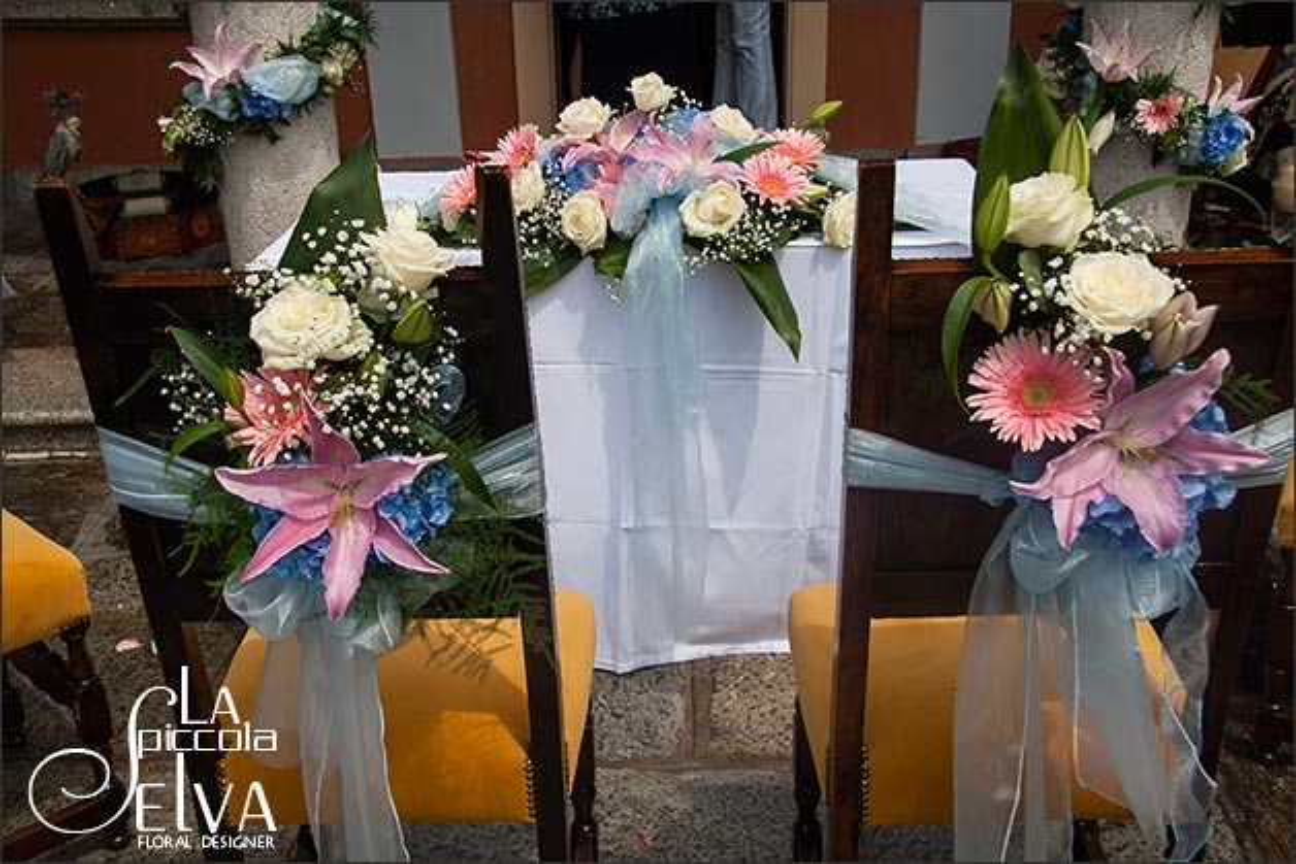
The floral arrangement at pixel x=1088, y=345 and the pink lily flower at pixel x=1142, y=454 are 13 centimeters apart.
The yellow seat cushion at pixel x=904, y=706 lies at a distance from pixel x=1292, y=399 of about 56 centimeters.
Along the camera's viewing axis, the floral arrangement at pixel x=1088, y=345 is 175 centimeters out.
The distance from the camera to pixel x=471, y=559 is 185 centimeters.
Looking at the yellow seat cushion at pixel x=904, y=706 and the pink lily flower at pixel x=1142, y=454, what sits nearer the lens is the pink lily flower.
